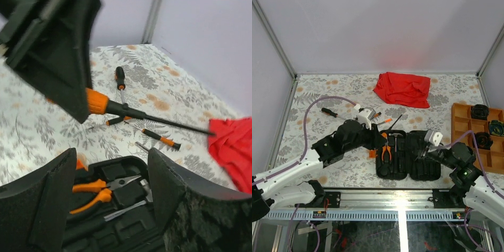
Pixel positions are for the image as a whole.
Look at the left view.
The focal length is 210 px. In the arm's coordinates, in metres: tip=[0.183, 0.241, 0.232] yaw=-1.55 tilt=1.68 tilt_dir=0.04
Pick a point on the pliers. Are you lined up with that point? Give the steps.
Pliers: pixel (97, 191)
Going straight down, the gripper lands at: (91, 244)
Gap right in the image ~ 0.005 m
Gap up in the image ~ 0.085 m
Image right, in the arm's axes = (cos(yaw), sin(yaw)) = (cos(-1.55), sin(-1.55)) = (0.021, -1.000)
Image up, in the arm's axes = (-sin(yaw), cos(yaw)) = (1.000, 0.021)
Move = gap right * image right + gap up * image up = 0.005 * (0.021, -1.000) + 0.085 * (1.000, 0.021) = (0.085, -0.003) m
New position = tip + move = (0.183, 0.241) + (0.085, -0.003) = (0.268, 0.238) m
Length of the move = sqrt(0.085**2 + (-0.003)**2) = 0.085 m
Lined up (within 0.02 m)? 0.085 >= 0.02, so no
